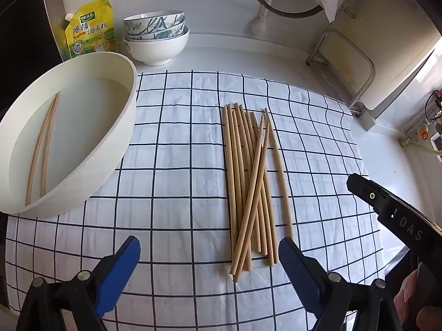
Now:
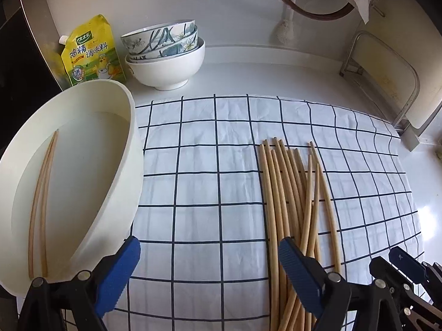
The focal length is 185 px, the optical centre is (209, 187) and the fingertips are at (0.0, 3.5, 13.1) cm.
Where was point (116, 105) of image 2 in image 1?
[115, 73]
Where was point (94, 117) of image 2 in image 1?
[93, 82]
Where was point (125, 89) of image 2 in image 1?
[127, 59]
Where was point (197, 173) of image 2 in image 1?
[175, 123]
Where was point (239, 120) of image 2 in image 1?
[209, 89]
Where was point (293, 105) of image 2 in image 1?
[253, 81]
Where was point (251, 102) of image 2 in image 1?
[220, 77]
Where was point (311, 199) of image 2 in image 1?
[262, 146]
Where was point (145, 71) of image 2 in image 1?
[139, 49]
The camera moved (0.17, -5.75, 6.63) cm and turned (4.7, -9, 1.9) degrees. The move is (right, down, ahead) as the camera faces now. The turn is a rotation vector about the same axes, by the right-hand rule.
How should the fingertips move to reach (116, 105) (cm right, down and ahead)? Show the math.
Match in image 1: (115, 73)
Lens distortion: too large to triangulate
Depth by eye ~ 21.3 cm
Right of the camera ~ -12.8 cm
Down from the camera ~ -11.3 cm
Offset = (right, down, depth) - fingertips = (-12.8, -11.3, 21.3) - (0.0, 3.5, 13.1) = (-12.8, -14.8, 8.2) cm
If I closed now, would that point be between the fingertips? no
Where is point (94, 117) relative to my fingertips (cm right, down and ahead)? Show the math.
Match in image 1: (93, 82)
Lens distortion: too large to triangulate
Depth by eye ~ 23.2 cm
Right of the camera ~ -18.0 cm
Down from the camera ~ -11.0 cm
Offset = (right, down, depth) - fingertips = (-18.0, -11.0, 23.2) - (0.0, 3.5, 13.1) = (-18.0, -14.5, 10.1) cm
If I closed now, would that point be between the fingertips? no
